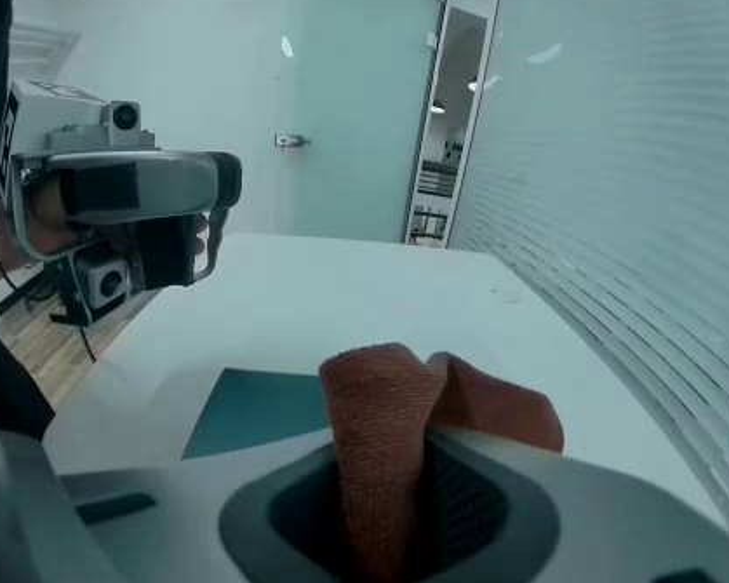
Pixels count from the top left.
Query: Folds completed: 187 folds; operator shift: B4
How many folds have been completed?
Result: So far, 187 folds have been completed.
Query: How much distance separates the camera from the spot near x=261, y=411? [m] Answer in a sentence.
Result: The picture puts the spot near x=261, y=411 at a depth of 0.119 meters.
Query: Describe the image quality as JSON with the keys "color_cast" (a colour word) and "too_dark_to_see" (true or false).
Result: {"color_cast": "teal", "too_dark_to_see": false}
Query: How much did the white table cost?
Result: Can't tell from the photo
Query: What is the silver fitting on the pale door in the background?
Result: A door handle
